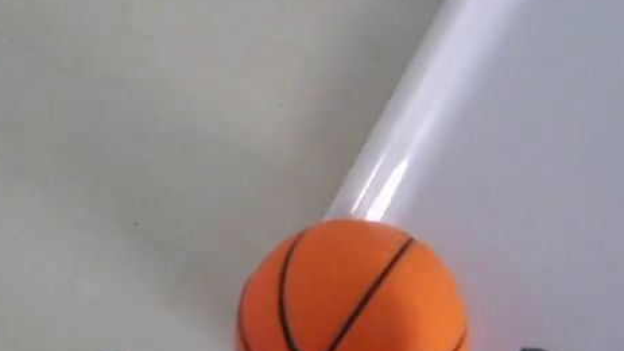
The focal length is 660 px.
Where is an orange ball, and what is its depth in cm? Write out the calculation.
Position in the image: (351, 335)
Opposite edges: (236, 338), (468, 338)
Size in the image = 468 − 236 = 232 px
Physical size ≈ 5.4 cm
Depth = focal length × physical size ÷ size in the image = 660 × 5.4 ÷ 232 = 15.4 cm
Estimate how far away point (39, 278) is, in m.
0.244
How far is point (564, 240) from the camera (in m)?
0.187
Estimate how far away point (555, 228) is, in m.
0.188
